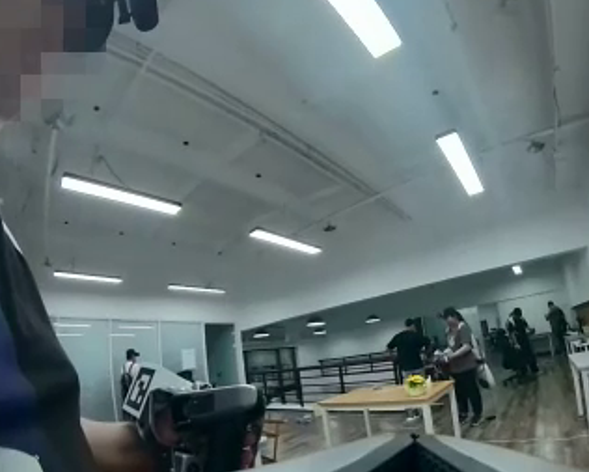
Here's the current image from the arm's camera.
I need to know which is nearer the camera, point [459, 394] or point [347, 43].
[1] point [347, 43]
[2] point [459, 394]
[1] point [347, 43]
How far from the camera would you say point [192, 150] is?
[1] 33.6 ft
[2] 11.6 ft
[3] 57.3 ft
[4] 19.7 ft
[2] 11.6 ft
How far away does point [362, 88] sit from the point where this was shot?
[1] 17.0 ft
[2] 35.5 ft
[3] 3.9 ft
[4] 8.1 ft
[4] 8.1 ft
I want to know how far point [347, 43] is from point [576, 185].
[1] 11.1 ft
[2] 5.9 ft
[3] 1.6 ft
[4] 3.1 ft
[1] 11.1 ft
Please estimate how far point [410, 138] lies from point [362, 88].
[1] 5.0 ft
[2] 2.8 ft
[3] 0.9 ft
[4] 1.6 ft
[2] 2.8 ft
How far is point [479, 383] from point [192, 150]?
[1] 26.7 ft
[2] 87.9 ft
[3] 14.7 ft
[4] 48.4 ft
[3] 14.7 ft
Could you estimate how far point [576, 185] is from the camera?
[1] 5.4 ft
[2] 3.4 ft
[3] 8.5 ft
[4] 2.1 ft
[3] 8.5 ft
